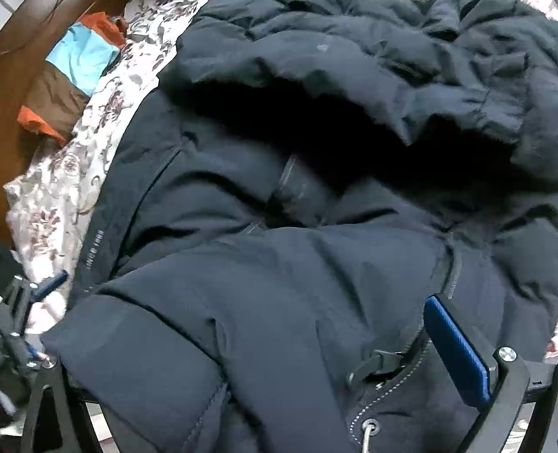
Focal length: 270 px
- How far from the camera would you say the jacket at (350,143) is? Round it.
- ~0.23 meters.
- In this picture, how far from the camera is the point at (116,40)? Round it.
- ~0.63 meters.
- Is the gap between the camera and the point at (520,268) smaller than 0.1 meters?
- No.
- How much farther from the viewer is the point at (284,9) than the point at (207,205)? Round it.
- ~0.05 meters.
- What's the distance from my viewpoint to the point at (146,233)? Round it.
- ~0.24 meters.
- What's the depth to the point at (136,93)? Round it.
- ~0.53 meters.
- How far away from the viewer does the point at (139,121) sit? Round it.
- ~0.24 meters.
